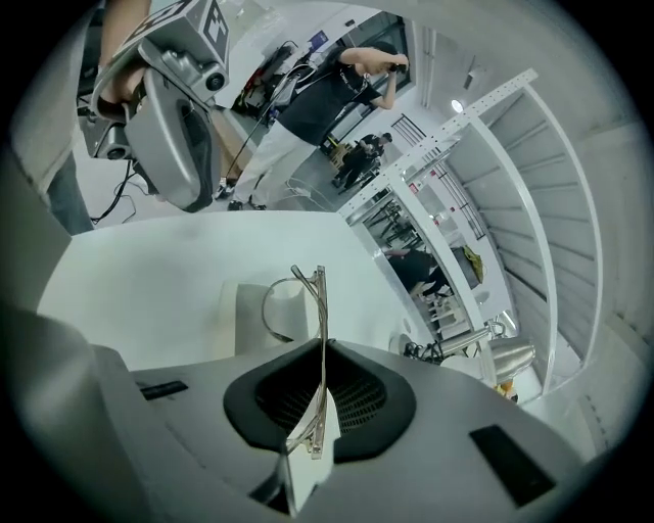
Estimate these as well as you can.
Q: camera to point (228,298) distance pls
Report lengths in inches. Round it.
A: I'd estimate 6 inches.
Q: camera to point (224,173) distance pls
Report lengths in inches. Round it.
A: I'd estimate 43 inches.
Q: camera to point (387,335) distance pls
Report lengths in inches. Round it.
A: I'd estimate 15 inches.
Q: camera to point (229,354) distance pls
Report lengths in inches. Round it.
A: I'd estimate 4 inches.
